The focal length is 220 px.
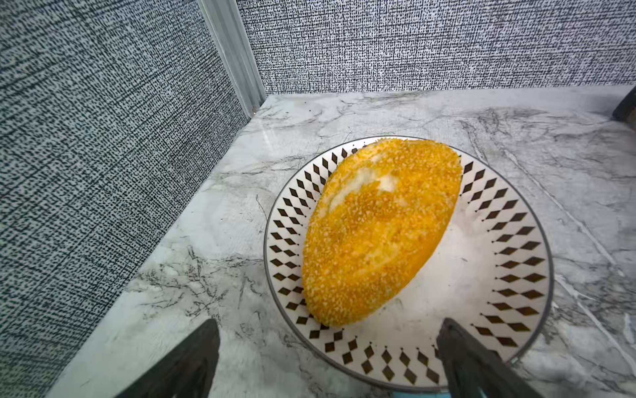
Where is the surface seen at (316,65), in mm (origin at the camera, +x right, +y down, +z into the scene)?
(-14, -232, 401)

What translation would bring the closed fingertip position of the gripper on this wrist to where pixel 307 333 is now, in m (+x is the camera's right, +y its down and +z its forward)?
(-0.010, 0.022, 0.037)

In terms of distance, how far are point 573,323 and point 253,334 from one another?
22.4 cm

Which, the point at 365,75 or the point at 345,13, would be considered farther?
the point at 365,75

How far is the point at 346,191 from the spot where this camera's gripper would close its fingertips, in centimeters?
8.1

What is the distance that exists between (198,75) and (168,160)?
139mm

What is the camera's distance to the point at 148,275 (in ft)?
0.720

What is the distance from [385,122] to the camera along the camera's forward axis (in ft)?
1.020

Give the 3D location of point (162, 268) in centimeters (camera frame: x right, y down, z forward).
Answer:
(-16.3, 6.1, 22.2)

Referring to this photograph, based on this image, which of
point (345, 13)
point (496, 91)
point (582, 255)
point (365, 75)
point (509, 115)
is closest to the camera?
point (582, 255)

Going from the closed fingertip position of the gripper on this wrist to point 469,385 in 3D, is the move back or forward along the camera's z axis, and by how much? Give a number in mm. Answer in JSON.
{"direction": "back", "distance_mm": 20}

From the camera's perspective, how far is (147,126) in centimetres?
28.3

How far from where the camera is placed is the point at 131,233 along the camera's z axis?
0.882 ft

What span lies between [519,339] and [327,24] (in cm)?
42.5

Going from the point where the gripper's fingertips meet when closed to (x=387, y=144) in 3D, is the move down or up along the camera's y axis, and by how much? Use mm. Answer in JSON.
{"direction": "up", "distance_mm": 92}

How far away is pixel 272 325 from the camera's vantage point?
174 millimetres

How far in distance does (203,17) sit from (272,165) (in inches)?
10.54

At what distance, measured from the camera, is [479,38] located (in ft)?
1.069

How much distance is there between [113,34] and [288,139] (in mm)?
215

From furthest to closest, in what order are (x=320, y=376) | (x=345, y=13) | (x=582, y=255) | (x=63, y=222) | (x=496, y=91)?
(x=345, y=13) > (x=496, y=91) > (x=63, y=222) > (x=582, y=255) > (x=320, y=376)

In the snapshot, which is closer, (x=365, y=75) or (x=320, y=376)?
(x=320, y=376)

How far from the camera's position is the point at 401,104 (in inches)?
13.09

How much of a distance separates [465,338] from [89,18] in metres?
0.393

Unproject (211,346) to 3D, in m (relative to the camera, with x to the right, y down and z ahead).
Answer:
(-0.045, 0.054, 0.089)

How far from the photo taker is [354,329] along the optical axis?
149mm

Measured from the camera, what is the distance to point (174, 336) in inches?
7.04

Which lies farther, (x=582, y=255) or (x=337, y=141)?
(x=337, y=141)
